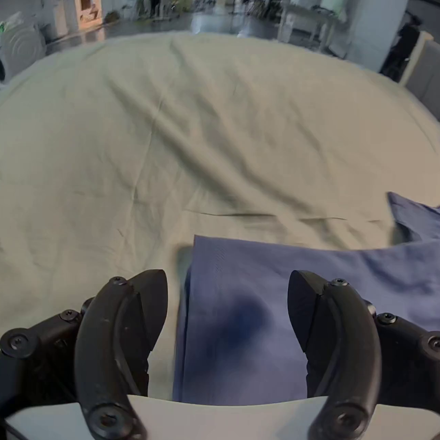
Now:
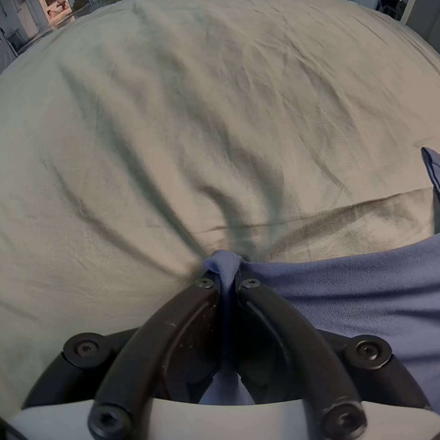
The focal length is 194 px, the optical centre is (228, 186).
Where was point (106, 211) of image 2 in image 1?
[157, 199]
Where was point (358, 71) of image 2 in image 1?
[343, 132]
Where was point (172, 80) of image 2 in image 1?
[208, 123]
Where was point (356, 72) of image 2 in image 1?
[341, 132]
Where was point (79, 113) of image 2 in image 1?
[133, 128]
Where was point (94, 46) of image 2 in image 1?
[139, 74]
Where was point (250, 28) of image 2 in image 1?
[266, 90]
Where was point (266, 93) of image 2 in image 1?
[272, 143]
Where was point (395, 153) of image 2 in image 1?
[360, 191]
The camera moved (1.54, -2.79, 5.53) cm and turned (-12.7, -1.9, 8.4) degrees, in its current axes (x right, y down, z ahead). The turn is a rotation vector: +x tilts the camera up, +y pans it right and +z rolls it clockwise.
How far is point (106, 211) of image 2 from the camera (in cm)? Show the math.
Same point in image 1: (157, 199)
Lens distortion: too large to triangulate
Estimated depth ~ 9.2 cm
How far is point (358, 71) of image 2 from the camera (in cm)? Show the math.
Same point in image 1: (343, 132)
Lens distortion: too large to triangulate
Estimated depth ~ 15.6 cm
